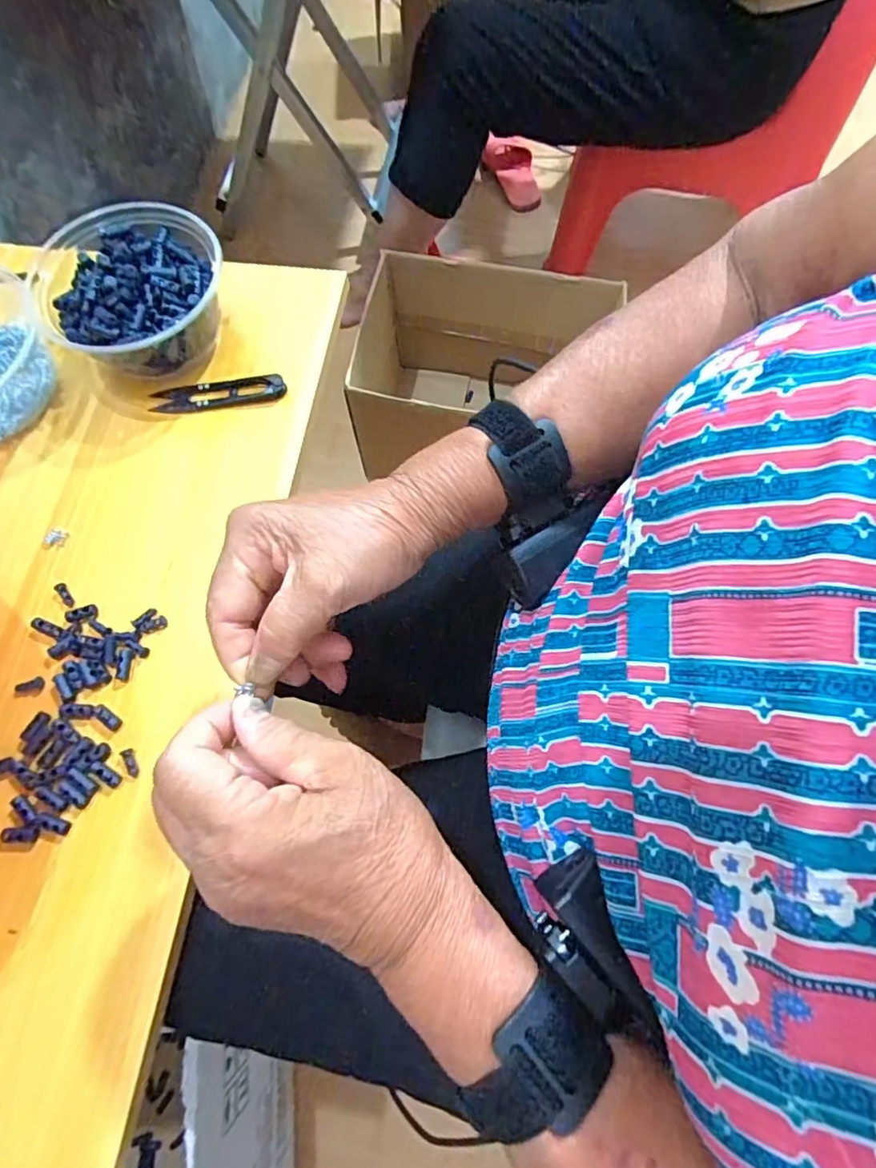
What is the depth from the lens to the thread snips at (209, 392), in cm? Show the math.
Opposite edges: (152, 404), (287, 386)
True size parallel to the image plane ≈ 10.2 cm
Apparent size = √((287 - 152)² + (404 - 386)²) = 136 px
Focal length ≈ 570 px
Depth = focal length · true size / apparent size = 570 · 10.2 / 136 = 42.8 cm
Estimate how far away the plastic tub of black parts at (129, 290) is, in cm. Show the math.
Opposite edges: (29, 284), (218, 284)
True size parallel to the image plane ≈ 13.9 cm
Apparent size = 218 - 29 = 189 px
Depth = focal length · true size / apparent size = 570 · 13.9 / 189 = 41.9 cm
